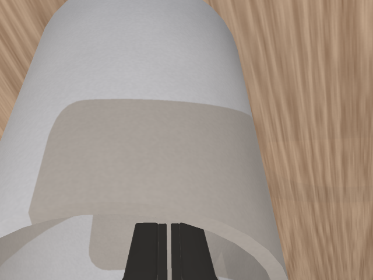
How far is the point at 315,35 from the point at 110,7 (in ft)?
0.22

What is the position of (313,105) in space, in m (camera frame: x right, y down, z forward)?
(0.045, -0.012, 0.164)

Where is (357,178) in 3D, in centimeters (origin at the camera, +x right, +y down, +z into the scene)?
(7.1, 1.6, 19.1)

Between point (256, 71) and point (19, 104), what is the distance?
8.1 centimetres

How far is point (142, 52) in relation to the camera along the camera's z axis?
0.10 meters

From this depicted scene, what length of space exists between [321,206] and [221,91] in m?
0.12

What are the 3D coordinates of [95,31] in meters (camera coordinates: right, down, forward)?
(-0.022, -0.026, 0.109)

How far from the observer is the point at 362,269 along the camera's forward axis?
9.39 inches

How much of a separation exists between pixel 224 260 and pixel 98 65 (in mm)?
61

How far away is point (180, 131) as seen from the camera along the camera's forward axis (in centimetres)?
8.5

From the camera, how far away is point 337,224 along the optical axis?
21.1 cm

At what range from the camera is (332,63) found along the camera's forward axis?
5.98 inches

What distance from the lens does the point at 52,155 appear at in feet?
0.26

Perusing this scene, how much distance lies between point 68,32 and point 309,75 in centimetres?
8.2

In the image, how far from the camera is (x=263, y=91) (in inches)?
6.24

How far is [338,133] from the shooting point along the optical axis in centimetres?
17.3

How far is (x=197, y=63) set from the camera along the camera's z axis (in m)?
0.11

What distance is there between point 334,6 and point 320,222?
0.11 meters
